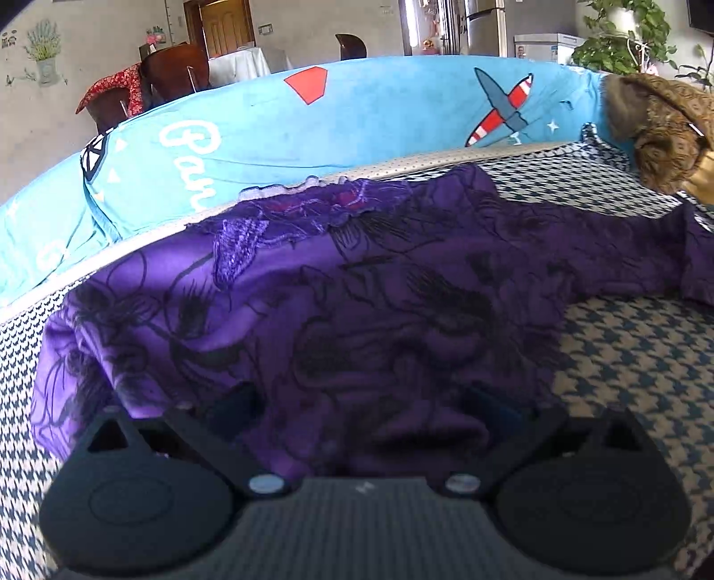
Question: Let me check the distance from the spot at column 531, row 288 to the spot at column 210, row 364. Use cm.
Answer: 20 cm

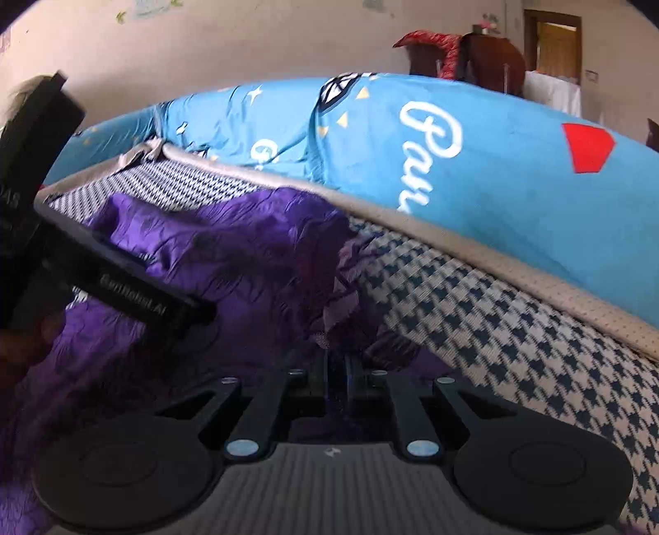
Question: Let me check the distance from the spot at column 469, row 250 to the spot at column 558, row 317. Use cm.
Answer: 11 cm

